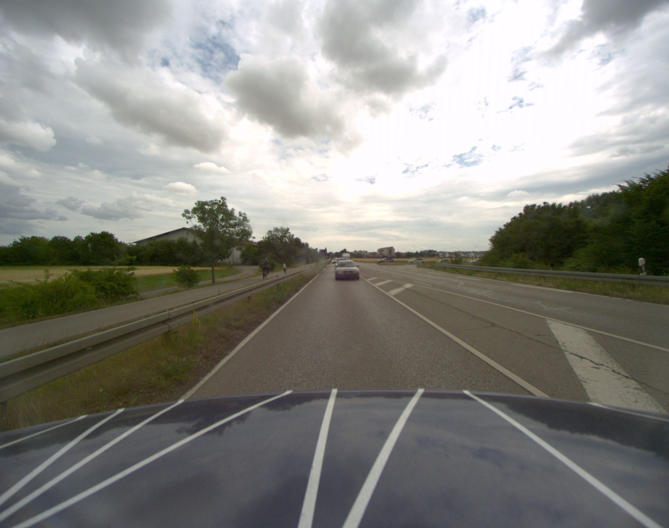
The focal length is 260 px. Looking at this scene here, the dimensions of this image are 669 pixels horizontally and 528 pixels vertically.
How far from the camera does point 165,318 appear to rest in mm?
7740

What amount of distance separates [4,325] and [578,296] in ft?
62.6

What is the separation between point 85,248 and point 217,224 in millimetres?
55334

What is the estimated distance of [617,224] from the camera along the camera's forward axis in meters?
14.6

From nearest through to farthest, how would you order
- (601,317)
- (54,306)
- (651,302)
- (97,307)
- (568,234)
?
(601,317) < (651,302) < (54,306) < (97,307) < (568,234)

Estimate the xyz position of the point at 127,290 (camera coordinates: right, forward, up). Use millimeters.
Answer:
(-9412, 11612, -1207)

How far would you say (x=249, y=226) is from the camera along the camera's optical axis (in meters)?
21.5

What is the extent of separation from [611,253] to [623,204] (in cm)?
297

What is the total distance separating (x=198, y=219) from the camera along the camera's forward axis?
19.3m

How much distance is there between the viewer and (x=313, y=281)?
61.9 ft

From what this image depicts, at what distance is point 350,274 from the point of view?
1831 centimetres

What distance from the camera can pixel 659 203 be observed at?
13203mm

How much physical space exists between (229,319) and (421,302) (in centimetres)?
639

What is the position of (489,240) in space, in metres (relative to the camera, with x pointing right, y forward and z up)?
(16.38, 27.00, 2.55)

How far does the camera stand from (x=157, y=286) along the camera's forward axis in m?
21.9

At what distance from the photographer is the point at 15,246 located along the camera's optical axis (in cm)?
5441

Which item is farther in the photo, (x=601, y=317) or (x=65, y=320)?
(x=65, y=320)

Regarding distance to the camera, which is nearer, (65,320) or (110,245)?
(65,320)

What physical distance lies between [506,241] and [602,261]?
426 inches

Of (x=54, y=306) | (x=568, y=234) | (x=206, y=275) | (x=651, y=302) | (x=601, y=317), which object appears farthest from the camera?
(x=206, y=275)

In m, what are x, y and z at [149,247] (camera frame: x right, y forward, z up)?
(-40.44, 55.86, 3.52)

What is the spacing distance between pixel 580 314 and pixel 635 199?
1372 cm

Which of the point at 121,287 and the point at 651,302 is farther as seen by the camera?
the point at 121,287
